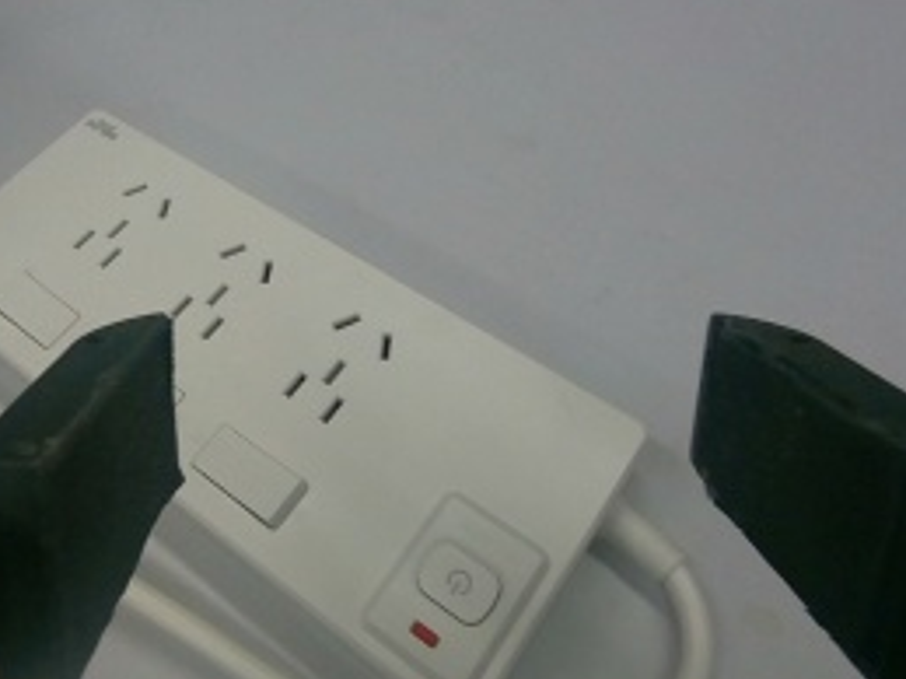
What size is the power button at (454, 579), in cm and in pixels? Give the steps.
True span ≈ 1.8 cm
Edges: (427, 558), (490, 608)
Span in pixels = sqrt((490 - 427)^2 + (608 - 558)^2) = 80 px
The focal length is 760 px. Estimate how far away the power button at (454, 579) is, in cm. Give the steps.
Depth = focal length * true span / span in pixels = 760 * 1.8 / 80 = 17.1 cm
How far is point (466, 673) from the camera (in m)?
0.165
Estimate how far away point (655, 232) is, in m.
0.250
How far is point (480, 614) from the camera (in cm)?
17.0
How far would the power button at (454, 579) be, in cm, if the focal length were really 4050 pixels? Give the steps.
Depth = focal length * true span / span in pixels = 4050 * 1.8 / 80 = 91.1 cm
